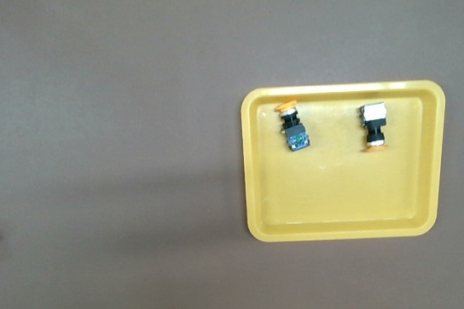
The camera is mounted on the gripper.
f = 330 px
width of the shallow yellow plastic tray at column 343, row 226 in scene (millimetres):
336
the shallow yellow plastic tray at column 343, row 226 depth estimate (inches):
24
